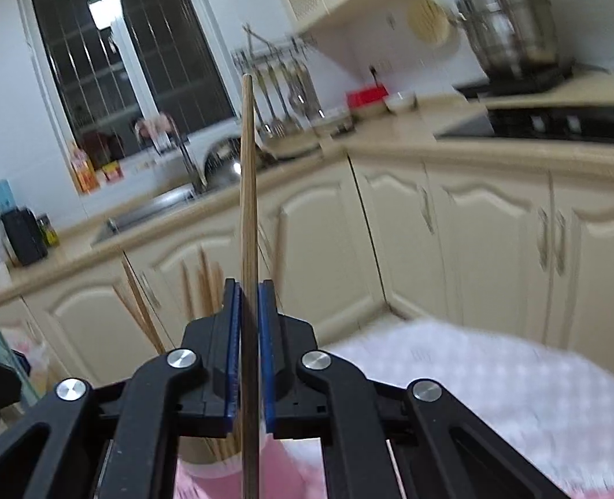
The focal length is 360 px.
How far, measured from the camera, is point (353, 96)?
1.682 m

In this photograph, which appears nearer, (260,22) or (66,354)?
(66,354)

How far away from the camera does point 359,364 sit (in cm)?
41.7

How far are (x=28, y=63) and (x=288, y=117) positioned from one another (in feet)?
4.441

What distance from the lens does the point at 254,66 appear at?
1.579 m

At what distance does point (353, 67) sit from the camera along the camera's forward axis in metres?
1.797

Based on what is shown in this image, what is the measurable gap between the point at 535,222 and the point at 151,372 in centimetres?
81.1

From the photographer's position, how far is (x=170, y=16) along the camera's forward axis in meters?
1.423

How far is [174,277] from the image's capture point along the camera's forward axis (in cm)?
113.7

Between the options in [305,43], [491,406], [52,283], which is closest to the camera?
[491,406]

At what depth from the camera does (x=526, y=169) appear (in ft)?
2.088

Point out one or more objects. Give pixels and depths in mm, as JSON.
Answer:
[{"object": "single wooden chopstick", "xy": [248, 192], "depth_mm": 142}, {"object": "pink cup", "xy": [276, 487], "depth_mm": 245}, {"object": "white fringed cloth", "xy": [479, 383], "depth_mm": 325}]

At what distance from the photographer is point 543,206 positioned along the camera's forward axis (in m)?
0.633

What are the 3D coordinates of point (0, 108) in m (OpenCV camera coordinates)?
(-1.403, -0.612, 1.098)

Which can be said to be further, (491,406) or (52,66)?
(52,66)

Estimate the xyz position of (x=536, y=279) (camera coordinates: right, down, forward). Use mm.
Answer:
(553, 90, 726)

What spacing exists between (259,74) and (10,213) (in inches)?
52.72

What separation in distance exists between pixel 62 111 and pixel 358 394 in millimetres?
1854
